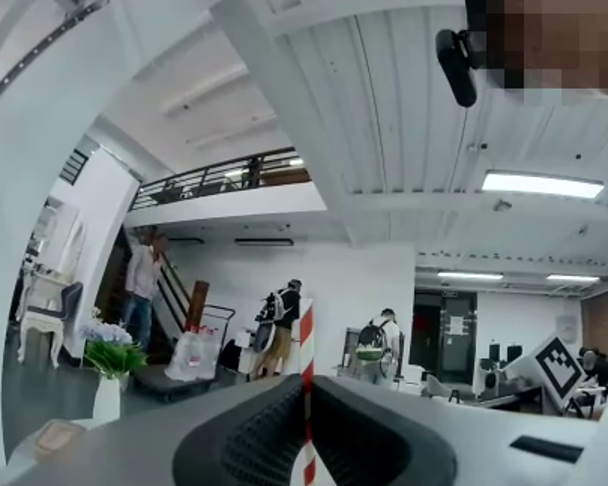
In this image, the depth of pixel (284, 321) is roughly 312 cm.
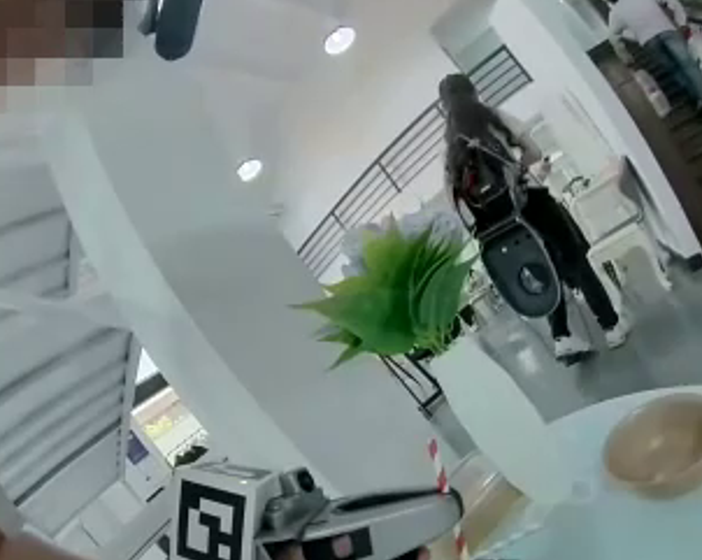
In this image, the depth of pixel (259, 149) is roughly 661 cm.
